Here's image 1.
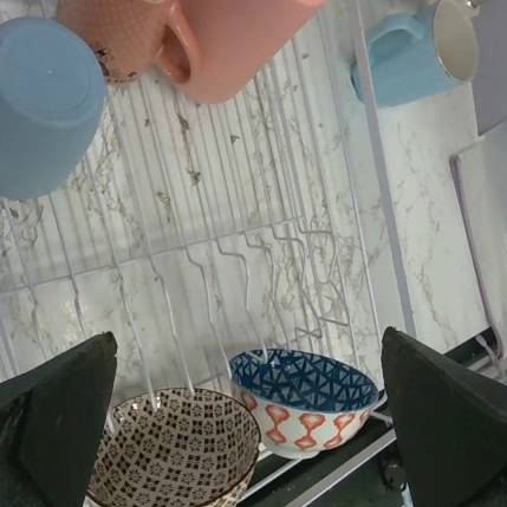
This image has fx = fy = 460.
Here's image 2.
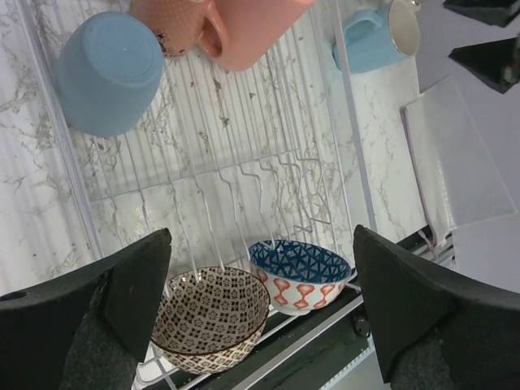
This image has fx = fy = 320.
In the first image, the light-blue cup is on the left.
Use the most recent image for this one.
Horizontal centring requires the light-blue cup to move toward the right.
